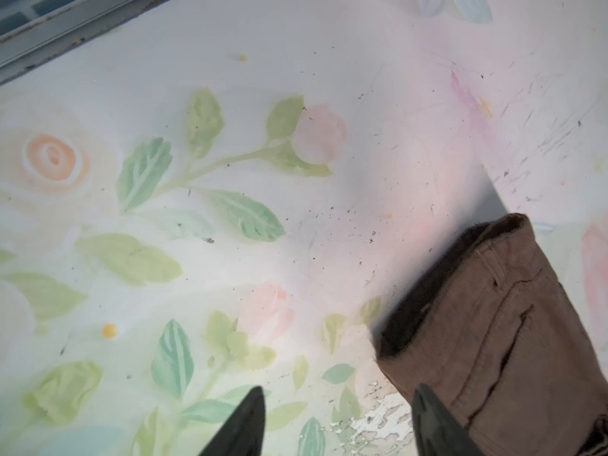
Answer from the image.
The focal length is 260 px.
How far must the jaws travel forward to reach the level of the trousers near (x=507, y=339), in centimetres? 13.0
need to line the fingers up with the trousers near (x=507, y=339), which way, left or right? right
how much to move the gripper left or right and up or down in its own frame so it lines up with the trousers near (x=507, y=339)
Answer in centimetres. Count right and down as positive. [17.6, 10.9]
